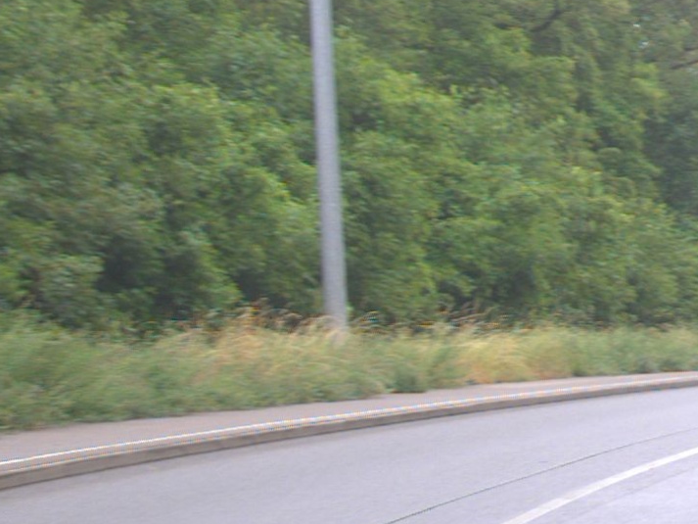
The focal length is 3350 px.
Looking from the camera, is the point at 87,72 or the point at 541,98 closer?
the point at 87,72

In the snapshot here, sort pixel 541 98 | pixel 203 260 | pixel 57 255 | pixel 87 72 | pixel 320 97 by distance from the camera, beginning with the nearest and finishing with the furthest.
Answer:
pixel 57 255 < pixel 87 72 < pixel 203 260 < pixel 320 97 < pixel 541 98

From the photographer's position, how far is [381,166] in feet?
174

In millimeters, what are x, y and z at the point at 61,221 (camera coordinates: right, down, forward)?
(-3060, -420, 35986)

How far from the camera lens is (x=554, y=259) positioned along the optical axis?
209 feet

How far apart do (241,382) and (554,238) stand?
93.1 ft

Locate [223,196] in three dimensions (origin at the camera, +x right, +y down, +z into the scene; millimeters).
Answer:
(-1724, -900, 46383)

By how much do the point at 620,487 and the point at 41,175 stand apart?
1342 cm

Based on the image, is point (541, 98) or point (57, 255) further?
point (541, 98)

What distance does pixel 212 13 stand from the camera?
2146 inches

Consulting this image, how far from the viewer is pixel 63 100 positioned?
3669 cm

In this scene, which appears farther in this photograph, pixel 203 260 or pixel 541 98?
pixel 541 98

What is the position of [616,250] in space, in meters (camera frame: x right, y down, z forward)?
(5.66, -0.25, 70.96)

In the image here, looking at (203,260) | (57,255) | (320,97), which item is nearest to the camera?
(57,255)

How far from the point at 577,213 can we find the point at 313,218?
16394mm

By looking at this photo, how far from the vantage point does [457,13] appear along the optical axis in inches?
2915

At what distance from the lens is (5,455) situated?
25544mm

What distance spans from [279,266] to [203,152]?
286 centimetres

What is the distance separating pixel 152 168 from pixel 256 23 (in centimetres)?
1133

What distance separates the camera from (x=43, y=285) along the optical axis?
34.5m

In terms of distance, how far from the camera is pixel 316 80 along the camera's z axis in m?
52.4

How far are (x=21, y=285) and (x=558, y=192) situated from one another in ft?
95.9

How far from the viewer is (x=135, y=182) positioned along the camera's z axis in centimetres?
4151
